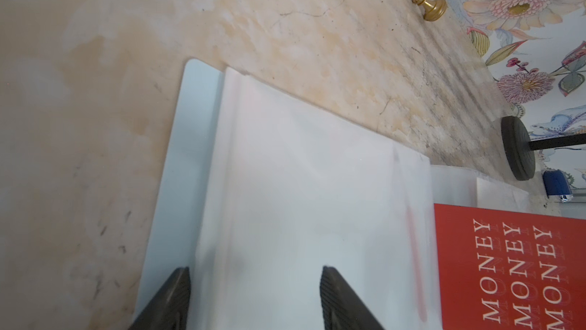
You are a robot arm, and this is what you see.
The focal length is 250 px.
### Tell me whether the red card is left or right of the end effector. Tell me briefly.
Should be right.

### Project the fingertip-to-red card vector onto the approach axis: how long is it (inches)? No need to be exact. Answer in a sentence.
I'd say 2 inches.

